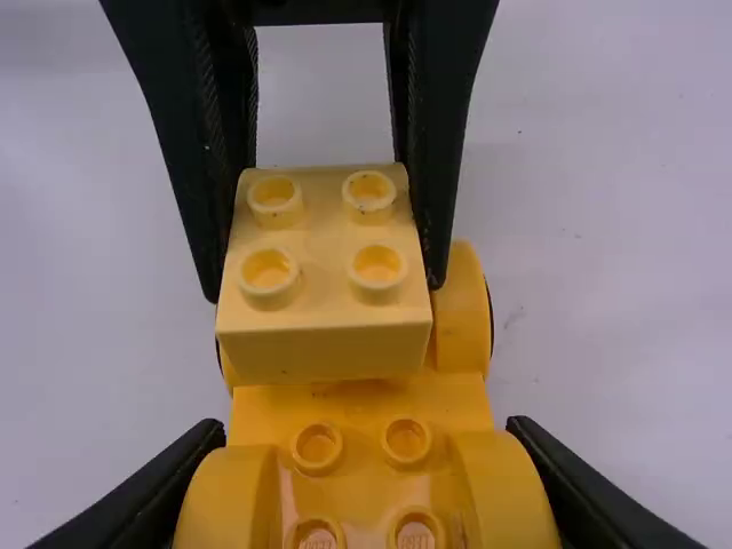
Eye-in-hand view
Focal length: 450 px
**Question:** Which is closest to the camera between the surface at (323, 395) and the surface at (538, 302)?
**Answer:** surface at (323, 395)

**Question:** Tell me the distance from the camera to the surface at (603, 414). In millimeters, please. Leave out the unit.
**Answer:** 109

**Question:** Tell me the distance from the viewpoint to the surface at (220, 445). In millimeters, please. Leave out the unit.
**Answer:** 88

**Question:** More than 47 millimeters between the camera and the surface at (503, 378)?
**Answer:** Yes.

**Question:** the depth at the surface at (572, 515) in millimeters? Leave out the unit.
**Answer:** 65

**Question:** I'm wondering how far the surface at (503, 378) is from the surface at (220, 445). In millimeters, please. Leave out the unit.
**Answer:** 70

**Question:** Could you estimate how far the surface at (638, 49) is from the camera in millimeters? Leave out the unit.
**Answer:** 228

